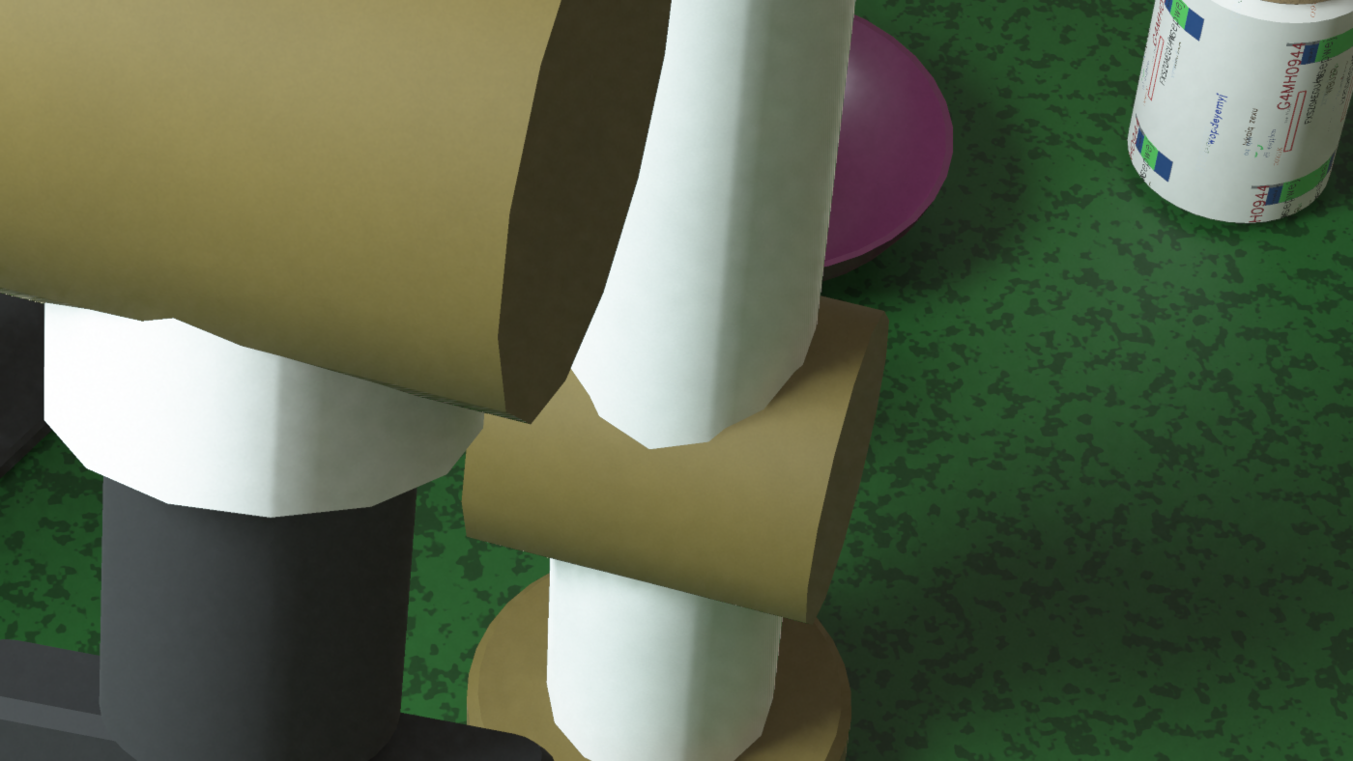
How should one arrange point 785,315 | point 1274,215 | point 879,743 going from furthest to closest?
point 1274,215, point 879,743, point 785,315

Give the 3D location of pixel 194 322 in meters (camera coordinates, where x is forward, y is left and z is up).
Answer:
(0.552, 0.081, 0.010)

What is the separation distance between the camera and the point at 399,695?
63.5 centimetres

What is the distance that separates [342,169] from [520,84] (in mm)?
32

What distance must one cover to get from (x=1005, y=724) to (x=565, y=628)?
0.193 m

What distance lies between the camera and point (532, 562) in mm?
1260

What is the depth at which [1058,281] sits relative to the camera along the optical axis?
4.517 feet

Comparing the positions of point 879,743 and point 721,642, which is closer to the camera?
point 721,642

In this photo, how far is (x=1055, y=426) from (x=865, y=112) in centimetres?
17.9

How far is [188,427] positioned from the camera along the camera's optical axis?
0.564 meters

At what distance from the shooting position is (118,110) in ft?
1.719

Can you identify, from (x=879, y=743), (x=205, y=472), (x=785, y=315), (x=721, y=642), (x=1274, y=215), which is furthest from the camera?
(x=1274, y=215)

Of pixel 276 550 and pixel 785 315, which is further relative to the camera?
pixel 785 315

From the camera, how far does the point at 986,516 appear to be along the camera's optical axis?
4.221ft

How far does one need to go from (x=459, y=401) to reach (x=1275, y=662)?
29.42 inches

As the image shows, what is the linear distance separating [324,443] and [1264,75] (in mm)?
837

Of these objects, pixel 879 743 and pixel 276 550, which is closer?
pixel 276 550

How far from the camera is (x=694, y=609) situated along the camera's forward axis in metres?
1.079

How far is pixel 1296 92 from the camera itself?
1.344 meters

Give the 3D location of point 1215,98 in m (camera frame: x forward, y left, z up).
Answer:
(1.352, -0.223, 0.117)

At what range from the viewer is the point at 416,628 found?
4.052ft

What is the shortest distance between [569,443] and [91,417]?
45.9 cm

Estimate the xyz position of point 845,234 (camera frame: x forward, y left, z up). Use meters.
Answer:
(1.381, -0.071, 0.062)
